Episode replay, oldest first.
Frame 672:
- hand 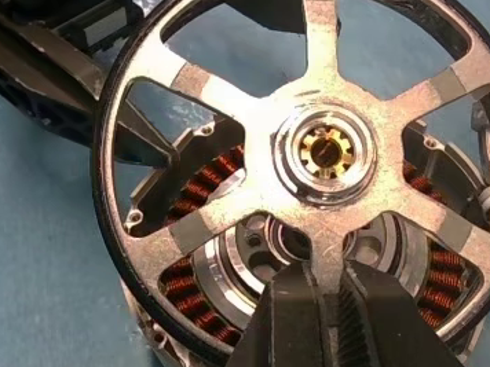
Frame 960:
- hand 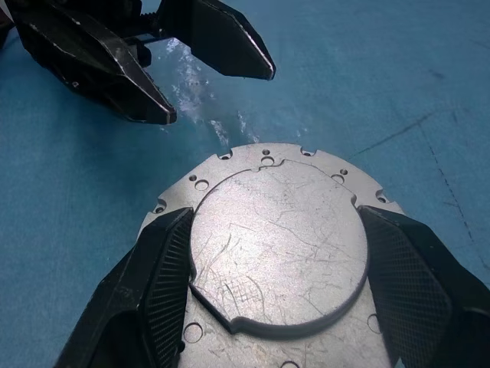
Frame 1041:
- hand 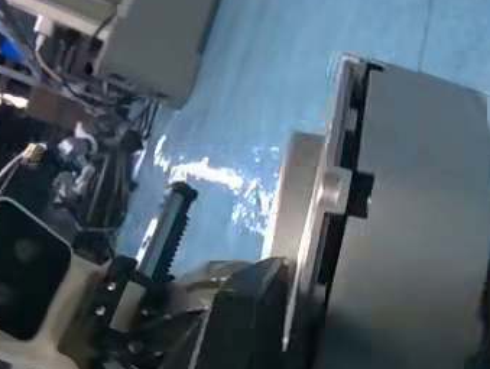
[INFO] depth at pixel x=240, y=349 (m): 0.07
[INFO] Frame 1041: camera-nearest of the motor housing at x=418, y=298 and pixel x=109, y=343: motor housing at x=418, y=298
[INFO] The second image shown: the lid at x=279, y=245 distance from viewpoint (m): 0.09
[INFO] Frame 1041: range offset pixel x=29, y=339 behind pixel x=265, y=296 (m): 0.12
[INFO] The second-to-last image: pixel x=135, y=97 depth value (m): 0.10
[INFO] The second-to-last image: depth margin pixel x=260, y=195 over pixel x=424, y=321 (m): 0.04
